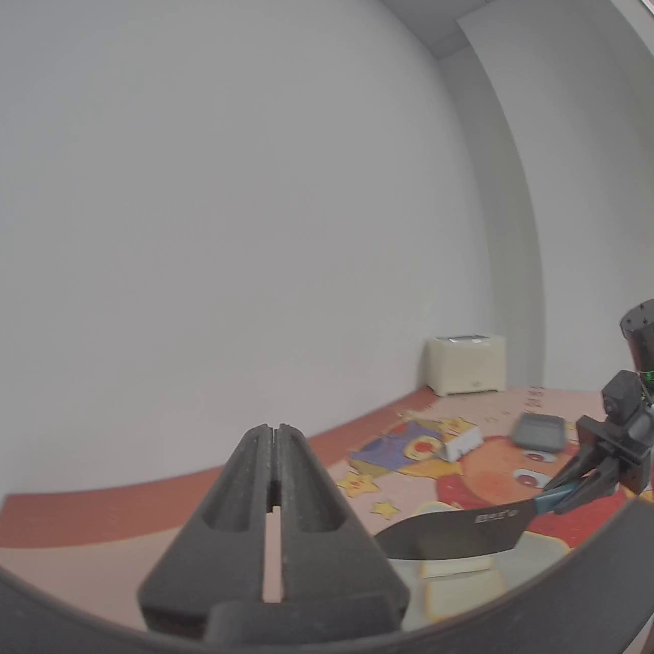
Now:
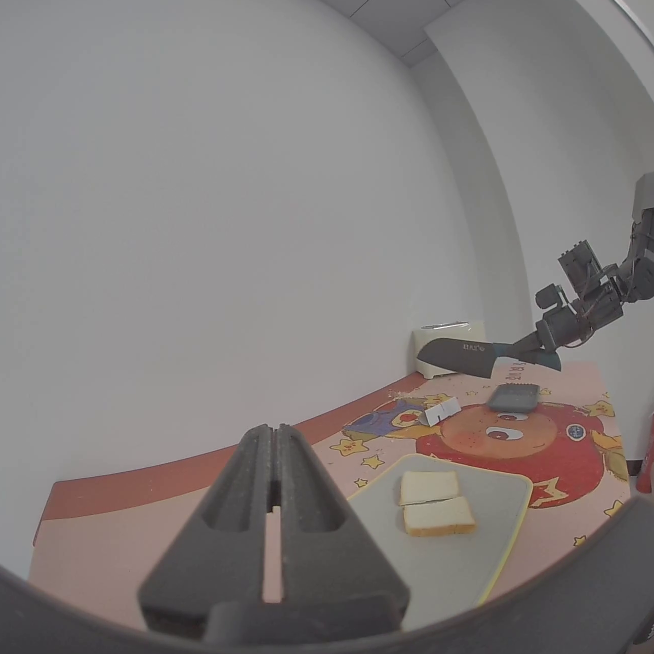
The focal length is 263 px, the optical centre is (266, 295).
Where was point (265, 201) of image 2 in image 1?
[279, 178]
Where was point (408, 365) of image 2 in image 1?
[419, 378]
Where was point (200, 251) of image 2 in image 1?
[194, 230]
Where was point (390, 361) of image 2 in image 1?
[400, 376]
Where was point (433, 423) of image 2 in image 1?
[453, 458]
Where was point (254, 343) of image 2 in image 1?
[252, 349]
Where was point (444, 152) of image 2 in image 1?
[469, 152]
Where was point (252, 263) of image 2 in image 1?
[257, 251]
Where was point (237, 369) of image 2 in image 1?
[229, 379]
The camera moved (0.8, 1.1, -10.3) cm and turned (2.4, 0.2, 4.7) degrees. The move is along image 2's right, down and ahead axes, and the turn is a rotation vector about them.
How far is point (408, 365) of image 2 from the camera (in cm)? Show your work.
Match in image 1: (419, 378)
Lens distortion: too large to triangulate
Estimated depth ≈ 81.7 cm
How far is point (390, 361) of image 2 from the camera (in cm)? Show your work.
Match in image 1: (400, 376)
Lens distortion: too large to triangulate
Estimated depth ≈ 76.6 cm
